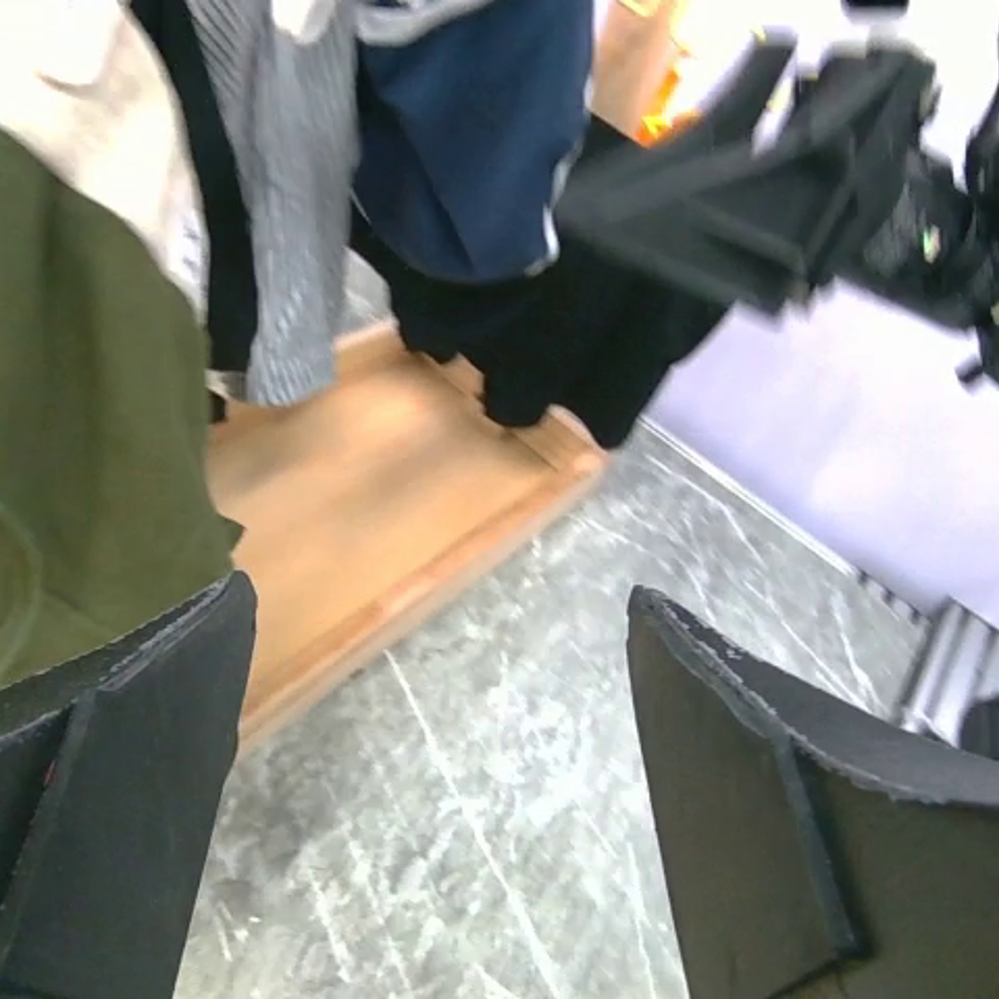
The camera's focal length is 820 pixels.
sensor-to-navy garment at <471, 103> distance (metres): 0.398
gap fingertips the grey striped garment at <282, 88> (metres): 0.285
